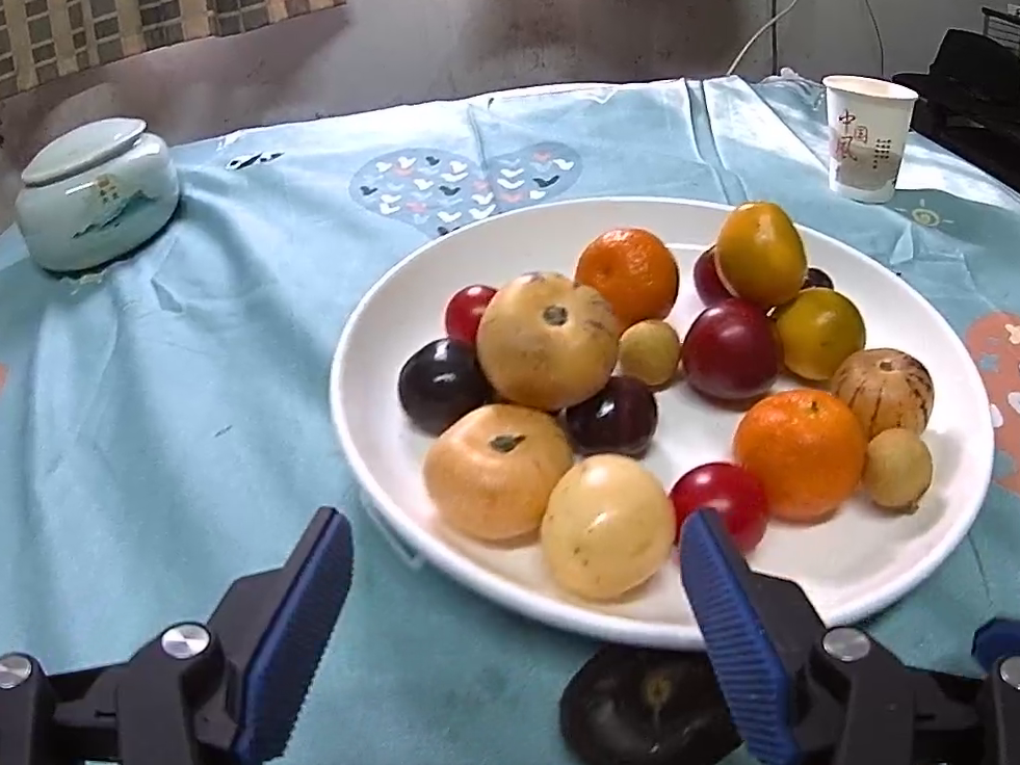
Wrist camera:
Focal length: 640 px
Operator: width check, the pale round fruit @ <608, 525> vs 2 centimetres: is it wider
Robot: yes
